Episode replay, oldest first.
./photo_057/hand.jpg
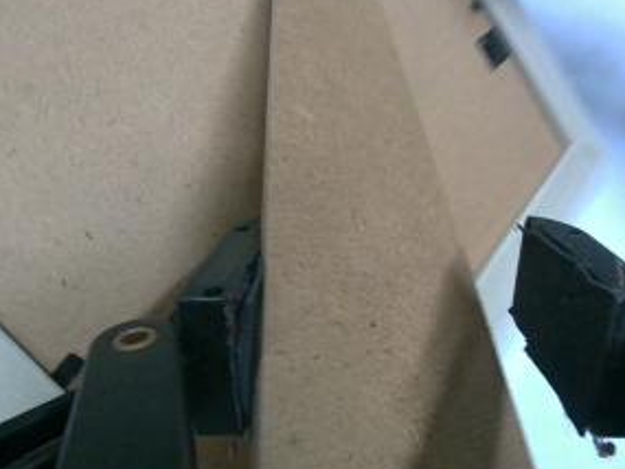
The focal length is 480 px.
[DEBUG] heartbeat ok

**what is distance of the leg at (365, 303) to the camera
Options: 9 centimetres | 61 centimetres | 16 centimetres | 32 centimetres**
9 centimetres

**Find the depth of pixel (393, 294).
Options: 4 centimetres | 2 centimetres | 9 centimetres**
9 centimetres

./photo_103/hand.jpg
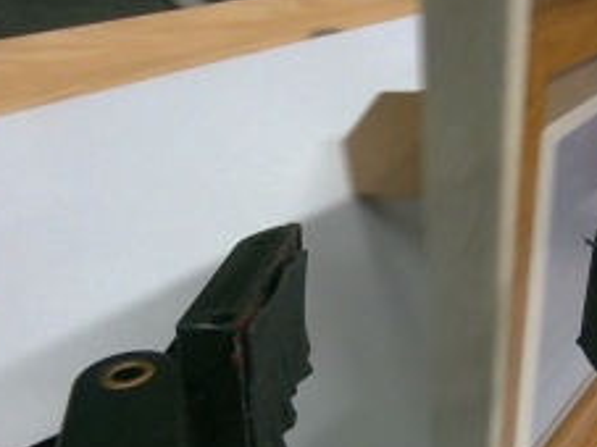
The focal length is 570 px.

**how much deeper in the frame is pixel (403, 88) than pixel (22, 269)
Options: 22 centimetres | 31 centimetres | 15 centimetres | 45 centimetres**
15 centimetres

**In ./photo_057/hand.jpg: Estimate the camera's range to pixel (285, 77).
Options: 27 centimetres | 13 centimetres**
13 centimetres

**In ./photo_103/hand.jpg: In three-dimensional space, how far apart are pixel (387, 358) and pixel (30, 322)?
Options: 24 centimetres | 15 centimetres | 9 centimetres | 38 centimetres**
15 centimetres

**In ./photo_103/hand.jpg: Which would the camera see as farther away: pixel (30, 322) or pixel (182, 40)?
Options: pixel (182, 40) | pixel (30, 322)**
pixel (182, 40)

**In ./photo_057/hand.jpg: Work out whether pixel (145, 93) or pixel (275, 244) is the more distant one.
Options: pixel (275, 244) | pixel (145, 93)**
pixel (145, 93)

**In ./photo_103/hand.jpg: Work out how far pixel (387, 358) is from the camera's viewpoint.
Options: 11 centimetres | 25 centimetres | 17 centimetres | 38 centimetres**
25 centimetres

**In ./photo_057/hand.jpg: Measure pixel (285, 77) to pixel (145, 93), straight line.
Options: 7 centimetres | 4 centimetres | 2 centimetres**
4 centimetres

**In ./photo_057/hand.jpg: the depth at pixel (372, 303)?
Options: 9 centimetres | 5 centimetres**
9 centimetres

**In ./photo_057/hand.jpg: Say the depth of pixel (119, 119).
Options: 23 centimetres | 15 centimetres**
15 centimetres

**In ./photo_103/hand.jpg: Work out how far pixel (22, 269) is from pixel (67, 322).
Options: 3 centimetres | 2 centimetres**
3 centimetres

